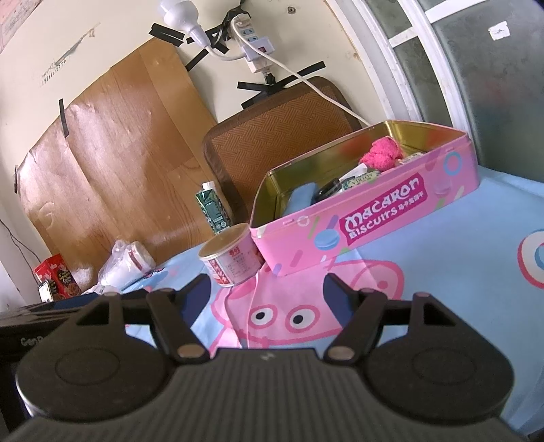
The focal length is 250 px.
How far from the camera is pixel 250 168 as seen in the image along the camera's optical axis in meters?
0.58

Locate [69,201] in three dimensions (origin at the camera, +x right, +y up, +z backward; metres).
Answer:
(-0.606, 0.052, -0.612)

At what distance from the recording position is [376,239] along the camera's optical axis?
265 millimetres

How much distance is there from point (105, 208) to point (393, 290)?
2.366 ft

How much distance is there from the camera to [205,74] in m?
0.53

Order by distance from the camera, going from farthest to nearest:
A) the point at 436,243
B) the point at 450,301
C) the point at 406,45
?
1. the point at 406,45
2. the point at 436,243
3. the point at 450,301

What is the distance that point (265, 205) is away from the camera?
0.43 m

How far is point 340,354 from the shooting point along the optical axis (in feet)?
0.18

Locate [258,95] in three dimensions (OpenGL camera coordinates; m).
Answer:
(-0.017, 0.291, -0.549)

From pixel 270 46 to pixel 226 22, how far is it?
0.12 m

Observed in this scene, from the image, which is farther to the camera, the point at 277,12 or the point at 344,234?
the point at 277,12

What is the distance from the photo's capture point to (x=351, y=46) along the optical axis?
514 mm

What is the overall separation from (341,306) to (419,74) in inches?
22.05

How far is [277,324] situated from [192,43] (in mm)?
633

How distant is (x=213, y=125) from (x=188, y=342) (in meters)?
0.58

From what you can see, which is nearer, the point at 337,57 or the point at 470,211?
the point at 470,211

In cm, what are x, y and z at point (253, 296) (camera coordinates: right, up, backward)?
(-1.4, -8.9, -27.8)

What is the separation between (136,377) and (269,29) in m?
0.68

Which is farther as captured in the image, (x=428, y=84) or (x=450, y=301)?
(x=428, y=84)

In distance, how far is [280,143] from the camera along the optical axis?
564 mm

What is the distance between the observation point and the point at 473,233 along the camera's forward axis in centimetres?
18.5

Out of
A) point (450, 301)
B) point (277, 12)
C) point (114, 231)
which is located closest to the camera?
point (450, 301)

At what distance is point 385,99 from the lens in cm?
53.3
